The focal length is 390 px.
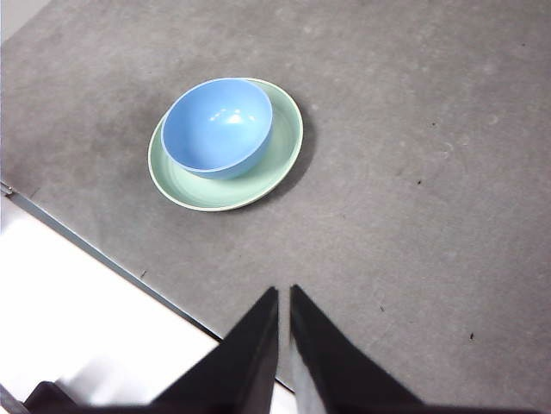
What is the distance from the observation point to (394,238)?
411 millimetres

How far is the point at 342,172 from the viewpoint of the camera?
1.501 ft

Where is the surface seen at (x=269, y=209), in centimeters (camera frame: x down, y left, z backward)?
(0.4, 1.5, -45.5)

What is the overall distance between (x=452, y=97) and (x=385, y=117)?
0.273 feet

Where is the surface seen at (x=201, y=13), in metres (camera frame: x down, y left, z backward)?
(-0.316, 0.134, -0.642)

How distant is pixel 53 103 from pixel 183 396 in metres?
0.666

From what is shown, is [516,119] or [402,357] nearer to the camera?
[402,357]

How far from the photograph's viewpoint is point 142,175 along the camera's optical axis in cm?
51.4

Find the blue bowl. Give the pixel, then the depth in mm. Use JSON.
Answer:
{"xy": [216, 125], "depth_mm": 504}

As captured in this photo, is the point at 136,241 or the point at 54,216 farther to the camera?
the point at 54,216

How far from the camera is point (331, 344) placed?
8.5cm

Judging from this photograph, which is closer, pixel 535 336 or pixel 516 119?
pixel 535 336

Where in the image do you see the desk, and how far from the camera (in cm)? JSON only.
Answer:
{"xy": [413, 172], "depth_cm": 44.0}

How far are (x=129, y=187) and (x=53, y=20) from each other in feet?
1.428

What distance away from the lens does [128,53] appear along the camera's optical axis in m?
0.630

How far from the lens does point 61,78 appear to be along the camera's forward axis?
0.631m

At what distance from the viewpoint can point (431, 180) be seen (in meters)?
0.432

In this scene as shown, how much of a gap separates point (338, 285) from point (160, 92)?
0.387 metres

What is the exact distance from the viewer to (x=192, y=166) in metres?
0.467
